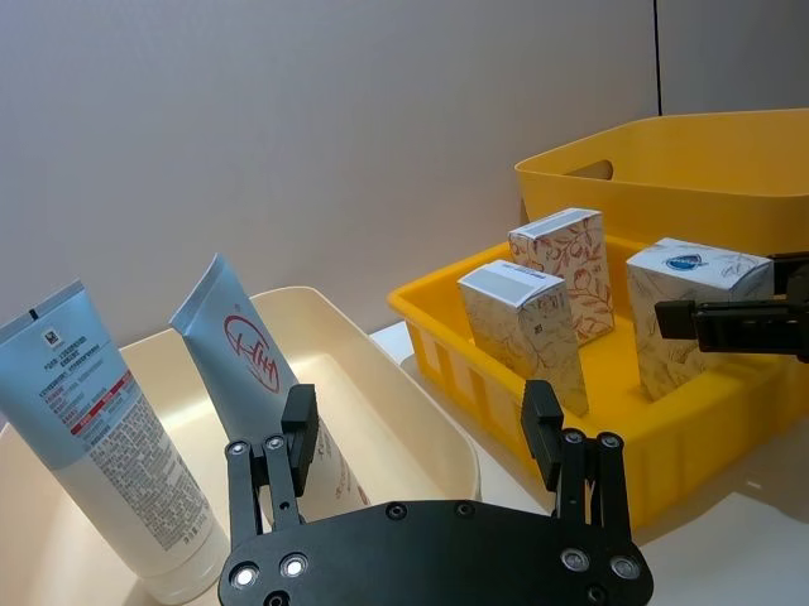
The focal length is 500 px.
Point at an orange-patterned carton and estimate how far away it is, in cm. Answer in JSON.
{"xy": [560, 245], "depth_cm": 35.7}
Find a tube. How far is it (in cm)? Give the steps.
Location: (71, 397)
Edges: (61, 482), (161, 424)
Apparent size = √((161 - 61)² + (482 - 424)²) = 116 px
Physical size ≈ 5.4 cm
Distance = focal length · physical size / apparent size = 500 · 5.4 / 116 = 23.3 cm
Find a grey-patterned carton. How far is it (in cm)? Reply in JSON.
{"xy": [675, 270], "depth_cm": 25.6}
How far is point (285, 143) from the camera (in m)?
0.431
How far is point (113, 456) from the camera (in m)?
0.235
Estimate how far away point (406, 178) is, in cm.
48.1
